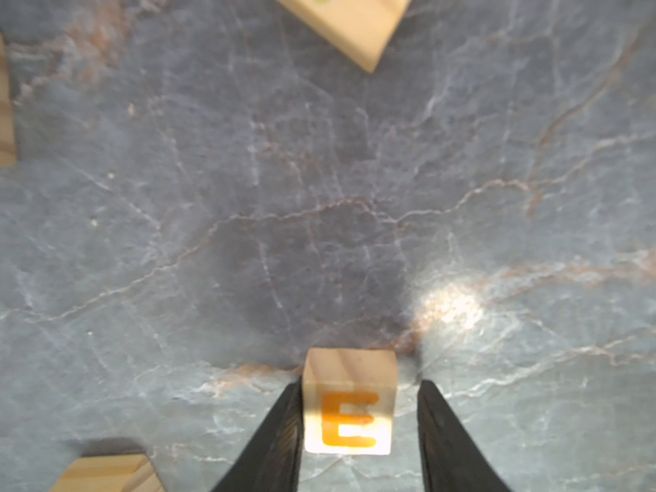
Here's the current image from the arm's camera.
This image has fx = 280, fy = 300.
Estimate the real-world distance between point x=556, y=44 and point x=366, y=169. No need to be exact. It's about 5 cm.
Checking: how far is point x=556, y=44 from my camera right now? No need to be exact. Around 6 cm.
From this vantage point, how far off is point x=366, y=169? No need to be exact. Depth: 7 cm.
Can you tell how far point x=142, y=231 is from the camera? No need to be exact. Somewhere near 9 cm.
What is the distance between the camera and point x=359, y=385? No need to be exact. Its depth is about 8 cm.
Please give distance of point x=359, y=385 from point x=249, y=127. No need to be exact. Best guess: 8 cm.
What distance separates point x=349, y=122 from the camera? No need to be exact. Approximately 7 cm.
